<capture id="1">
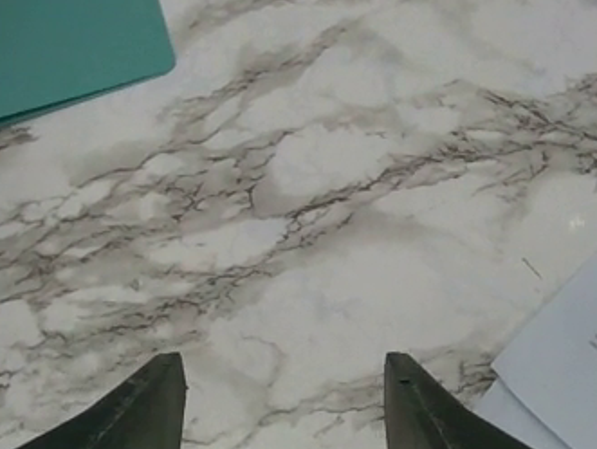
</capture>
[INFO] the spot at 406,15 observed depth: 16.7 in
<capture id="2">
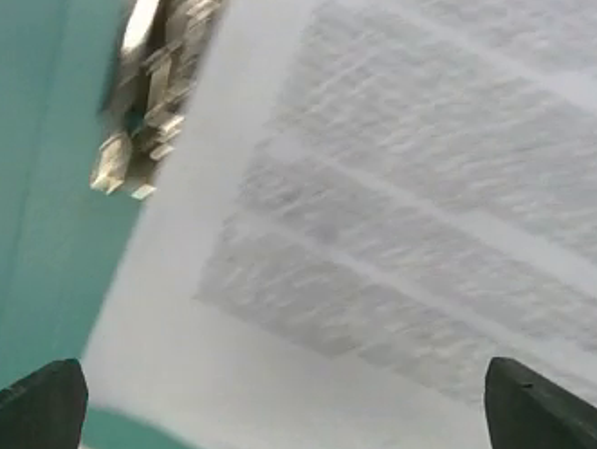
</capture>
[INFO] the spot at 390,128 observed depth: 8.7 in
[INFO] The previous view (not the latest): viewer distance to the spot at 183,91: 16.6 in
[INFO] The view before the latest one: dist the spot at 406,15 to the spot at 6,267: 10.6 in
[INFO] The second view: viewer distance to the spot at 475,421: 9.3 in
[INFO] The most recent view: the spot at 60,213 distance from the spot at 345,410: 4.7 in
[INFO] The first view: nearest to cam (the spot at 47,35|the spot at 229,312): The spot at 229,312
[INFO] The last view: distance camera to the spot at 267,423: 9.8 in
